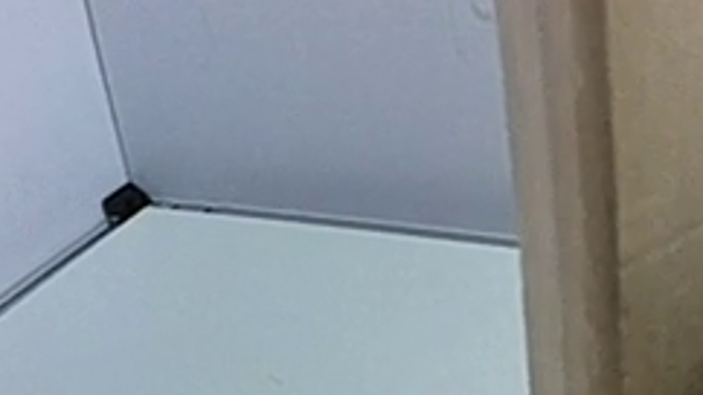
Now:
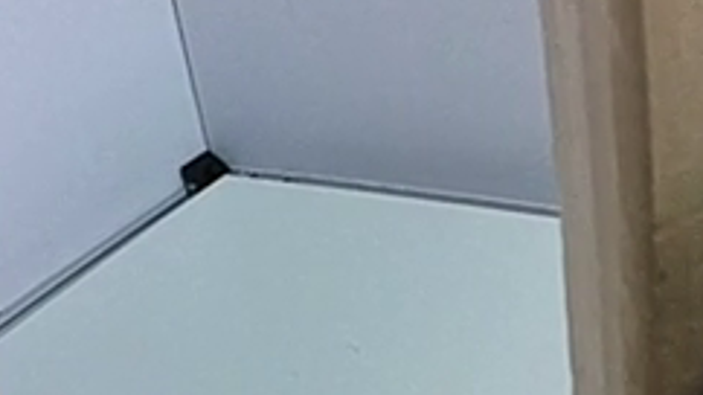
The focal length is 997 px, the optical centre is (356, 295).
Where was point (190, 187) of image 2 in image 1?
[112, 219]
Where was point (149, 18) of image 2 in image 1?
[69, 51]
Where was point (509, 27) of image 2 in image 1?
[427, 54]
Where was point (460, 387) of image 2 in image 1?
out of view
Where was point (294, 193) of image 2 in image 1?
[216, 224]
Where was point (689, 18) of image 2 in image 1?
moved
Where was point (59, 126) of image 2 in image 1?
out of view
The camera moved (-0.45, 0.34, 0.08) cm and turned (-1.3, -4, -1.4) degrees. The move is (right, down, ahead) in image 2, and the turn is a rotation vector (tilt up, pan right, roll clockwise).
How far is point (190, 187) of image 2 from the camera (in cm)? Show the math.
Match in image 1: (112, 219)
Lens distortion: small
With the camera's turn undone = (112, 219) rotated by (1.3, 4, 1.4) degrees = (186, 192)
Shift in y = 192 − 187 = 5 px, too small to triangulate
Depth by eye ≈ 72.2 cm
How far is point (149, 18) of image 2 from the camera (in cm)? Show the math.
Match in image 1: (69, 51)
Lens distortion: too large to triangulate
Depth by eye ≈ 66.3 cm
